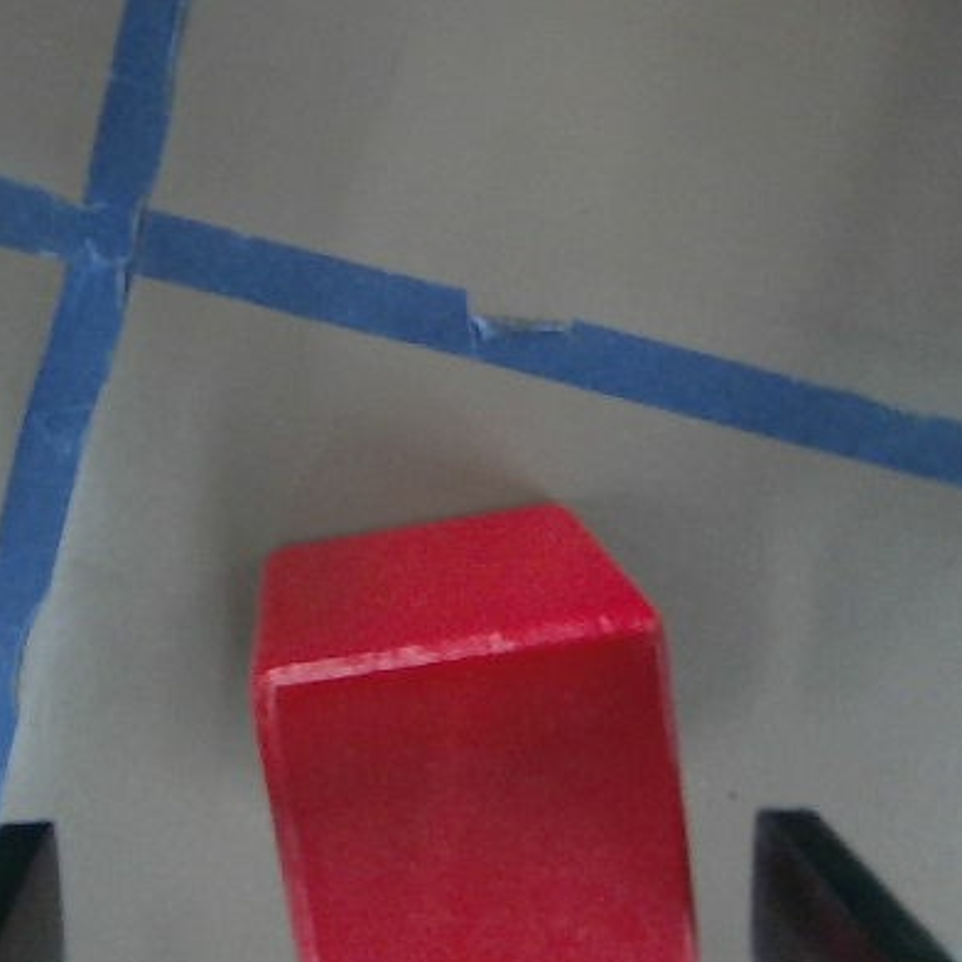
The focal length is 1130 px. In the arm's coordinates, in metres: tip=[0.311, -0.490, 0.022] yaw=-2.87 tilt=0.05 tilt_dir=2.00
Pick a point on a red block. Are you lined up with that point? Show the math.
Red block: at (465, 717)
Spot straight below the gripper: (400, 848)
Offset right in the picture ~ 0.006 m
Offset up in the picture ~ 0.028 m
Picture right, in the arm's axes = (cos(yaw), sin(yaw)) = (cos(-2.87), sin(-2.87)) = (-0.963, -0.268)
Picture up, in the arm's axes = (-sin(yaw), cos(yaw)) = (0.268, -0.963)
Move = offset right * picture right + offset up * picture up = 0.006 * (-0.963, -0.268) + 0.028 * (0.268, -0.963) = (0.002, -0.029) m
Goal = tip + move = (0.311, -0.490) + (0.002, -0.029) = (0.313, -0.519) m
Length of the move = sqrt(0.002**2 + (-0.029)**2) = 0.029 m
Lined up (within 0.02 m)? 0.029 >= 0.02, so no
